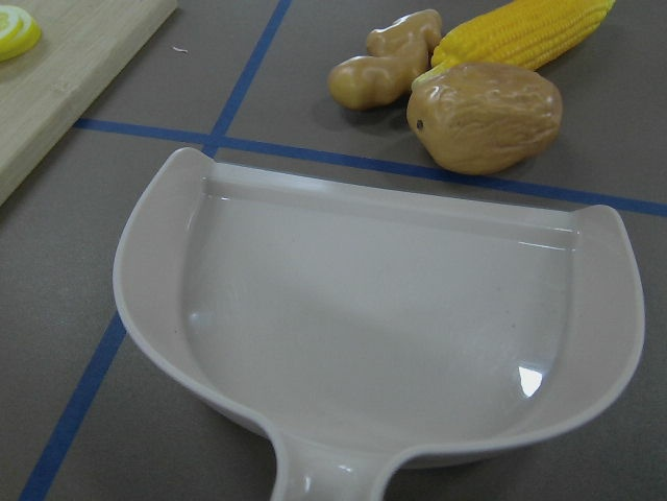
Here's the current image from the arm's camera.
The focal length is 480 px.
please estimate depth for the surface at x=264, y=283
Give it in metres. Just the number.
0.248
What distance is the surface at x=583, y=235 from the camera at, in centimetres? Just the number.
26.2
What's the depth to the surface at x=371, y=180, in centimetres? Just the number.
29.5
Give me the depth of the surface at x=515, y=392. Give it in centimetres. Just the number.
21.5
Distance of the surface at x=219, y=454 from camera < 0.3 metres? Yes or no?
Yes.
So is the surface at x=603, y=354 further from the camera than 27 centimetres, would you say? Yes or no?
No.
